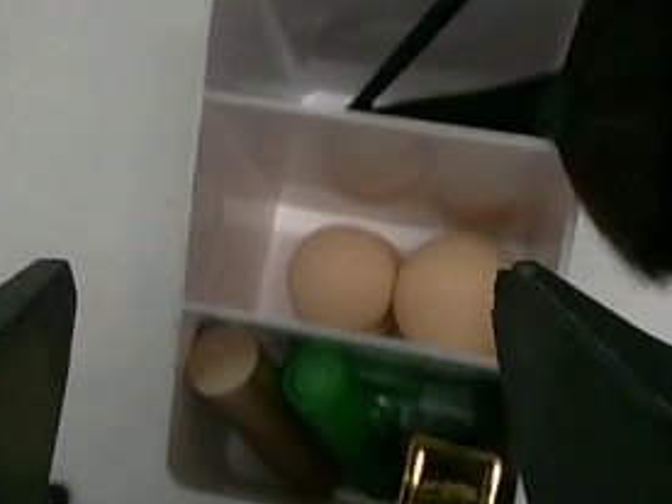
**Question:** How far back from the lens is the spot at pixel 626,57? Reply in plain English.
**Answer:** I'd say 19.7 centimeters.

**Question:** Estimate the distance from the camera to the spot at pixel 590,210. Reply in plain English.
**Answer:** Depth: 21.0 centimeters.

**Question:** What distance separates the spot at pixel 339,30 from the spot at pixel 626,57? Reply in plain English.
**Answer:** Best guess: 10.5 centimeters.

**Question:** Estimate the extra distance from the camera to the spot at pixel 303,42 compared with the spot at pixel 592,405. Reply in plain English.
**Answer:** Approximately 18.2 centimeters.

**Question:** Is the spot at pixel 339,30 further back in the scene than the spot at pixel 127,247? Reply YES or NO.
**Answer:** NO

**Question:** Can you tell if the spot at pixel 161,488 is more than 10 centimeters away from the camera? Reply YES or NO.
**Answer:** YES

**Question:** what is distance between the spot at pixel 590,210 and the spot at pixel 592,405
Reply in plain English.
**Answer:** About 11.0 centimeters, straight-line.

